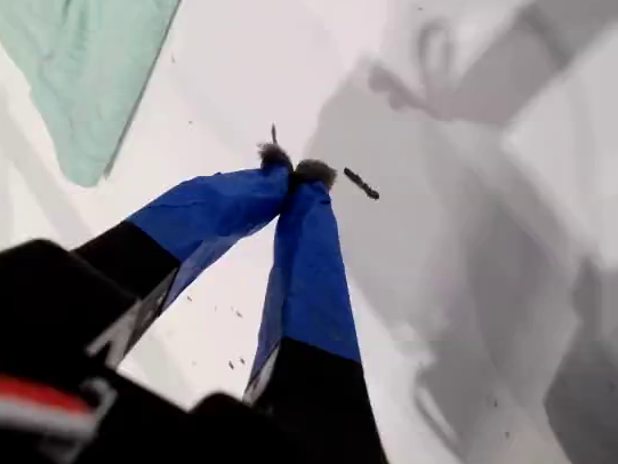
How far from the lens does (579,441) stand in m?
0.193

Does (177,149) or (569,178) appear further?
(177,149)

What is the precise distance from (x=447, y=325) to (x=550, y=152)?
0.075 metres

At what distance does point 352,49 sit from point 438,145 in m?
0.054

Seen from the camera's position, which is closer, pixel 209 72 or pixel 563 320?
pixel 563 320

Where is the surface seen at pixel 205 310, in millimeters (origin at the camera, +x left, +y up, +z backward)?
(61, -46, -327)

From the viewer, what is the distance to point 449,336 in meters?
0.220

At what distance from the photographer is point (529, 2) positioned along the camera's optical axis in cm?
18.1

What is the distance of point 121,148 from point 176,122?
66mm

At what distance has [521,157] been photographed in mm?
191

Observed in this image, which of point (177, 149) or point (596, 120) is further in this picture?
point (177, 149)

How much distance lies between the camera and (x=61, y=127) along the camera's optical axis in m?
0.395

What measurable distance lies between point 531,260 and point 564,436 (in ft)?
0.199

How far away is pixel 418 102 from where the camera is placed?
0.212m

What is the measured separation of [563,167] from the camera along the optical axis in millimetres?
182

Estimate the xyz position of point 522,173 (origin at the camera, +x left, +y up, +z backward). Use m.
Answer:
(-0.071, 0.020, -0.191)

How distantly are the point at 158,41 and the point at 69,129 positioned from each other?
4.69 inches

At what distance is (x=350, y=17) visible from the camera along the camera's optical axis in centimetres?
22.5

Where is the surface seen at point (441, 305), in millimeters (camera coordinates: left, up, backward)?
(-51, -29, -220)

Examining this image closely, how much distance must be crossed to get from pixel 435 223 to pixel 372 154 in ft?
0.125

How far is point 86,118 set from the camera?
0.366m
